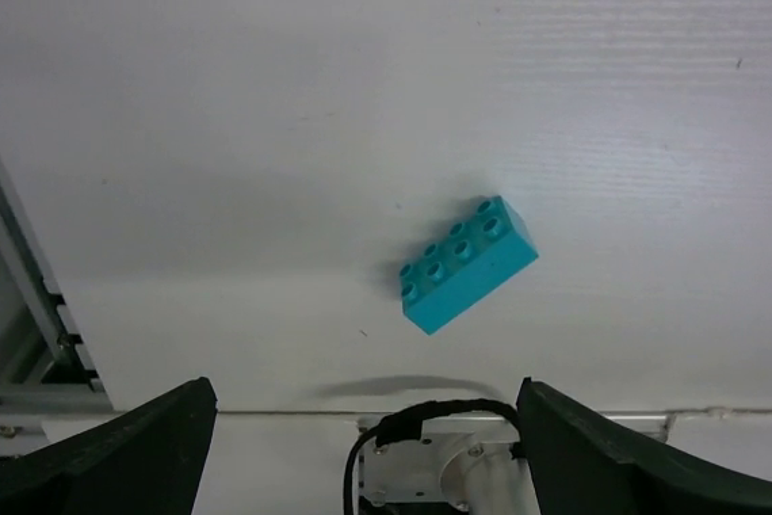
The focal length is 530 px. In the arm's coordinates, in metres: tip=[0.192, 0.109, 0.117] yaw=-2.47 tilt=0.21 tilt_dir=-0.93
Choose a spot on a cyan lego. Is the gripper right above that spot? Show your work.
Cyan lego: pixel (486, 250)
Going straight down, the gripper lands at: (370, 207)
Gap right in the image ≈ 0.049 m
Gap up in the image ≈ -0.006 m
Image right, in the arm's axes = (cos(yaw), sin(yaw)) = (cos(-2.47), sin(-2.47)) = (-0.783, -0.622)
Image up, in the arm's axes = (-sin(yaw), cos(yaw)) = (0.622, -0.783)
Move = gap right × image right + gap up × image up = 0.049 × (-0.783, -0.622) + (-0.006) × (0.622, -0.783) = (-0.042, -0.026) m
Target = tip + move = (0.192, 0.109) + (-0.042, -0.026) = (0.150, 0.083) m
Length of the move = √((-0.042)² + (-0.026)²) = 0.049 m
Lined up (within 0.02 m)? 0.049 ≥ 0.02, so no
